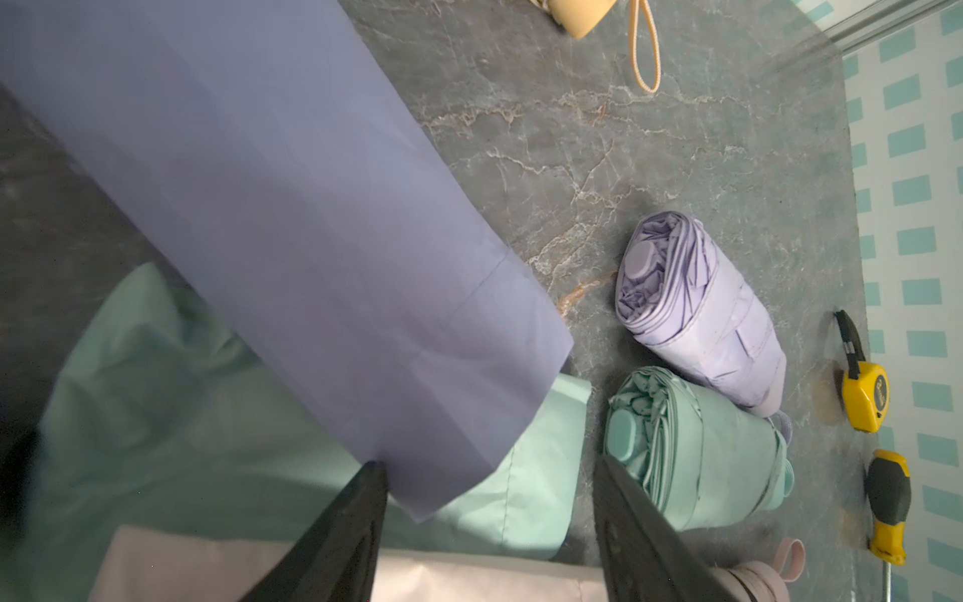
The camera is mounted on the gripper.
* **forward reach from the gripper tips to the lilac umbrella located at <690, 310>:** 8.6 centimetres
* **left-right and up-down from the tool axis to the lilac umbrella located at <690, 310>:** right by 10.3 centimetres, up by 0.4 centimetres
